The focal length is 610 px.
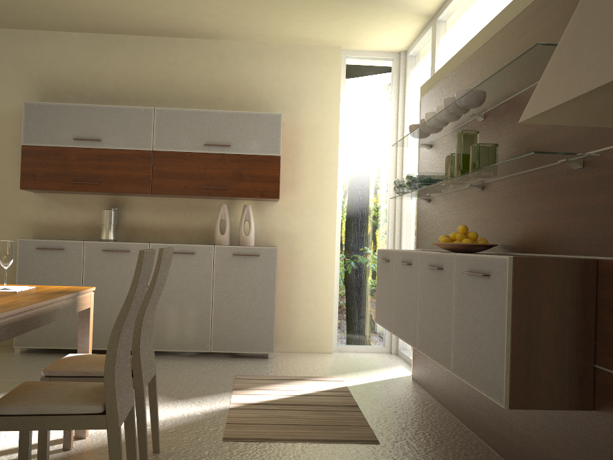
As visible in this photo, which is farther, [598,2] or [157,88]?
[157,88]

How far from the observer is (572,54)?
5.38 ft

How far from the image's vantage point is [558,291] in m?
2.32

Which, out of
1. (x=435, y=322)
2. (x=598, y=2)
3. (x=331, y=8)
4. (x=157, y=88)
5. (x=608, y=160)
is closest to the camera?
(x=598, y=2)

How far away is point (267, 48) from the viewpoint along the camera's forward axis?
5943mm

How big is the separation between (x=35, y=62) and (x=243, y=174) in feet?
7.47

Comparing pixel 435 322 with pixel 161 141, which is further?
pixel 161 141

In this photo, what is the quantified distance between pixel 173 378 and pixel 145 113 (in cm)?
239

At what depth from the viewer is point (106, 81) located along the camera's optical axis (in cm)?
581

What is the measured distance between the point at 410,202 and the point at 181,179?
214cm

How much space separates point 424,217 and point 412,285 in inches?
45.5

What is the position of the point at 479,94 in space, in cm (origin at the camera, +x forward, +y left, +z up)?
(309, -86, 68)

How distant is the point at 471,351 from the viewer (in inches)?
105

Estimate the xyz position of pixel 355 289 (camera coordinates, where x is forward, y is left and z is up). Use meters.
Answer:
(6.09, -0.48, -0.59)

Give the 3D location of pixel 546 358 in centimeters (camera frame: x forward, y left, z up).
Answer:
(231, -90, -48)

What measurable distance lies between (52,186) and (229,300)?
188 centimetres

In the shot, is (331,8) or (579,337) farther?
(331,8)

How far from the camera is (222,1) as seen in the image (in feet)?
16.3

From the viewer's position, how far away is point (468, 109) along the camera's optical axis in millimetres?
3432

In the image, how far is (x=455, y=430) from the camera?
3578 mm

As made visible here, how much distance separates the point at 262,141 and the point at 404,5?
5.48 feet

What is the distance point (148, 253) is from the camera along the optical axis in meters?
2.27

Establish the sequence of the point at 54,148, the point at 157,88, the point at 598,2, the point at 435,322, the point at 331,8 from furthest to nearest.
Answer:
1. the point at 157,88
2. the point at 54,148
3. the point at 331,8
4. the point at 435,322
5. the point at 598,2
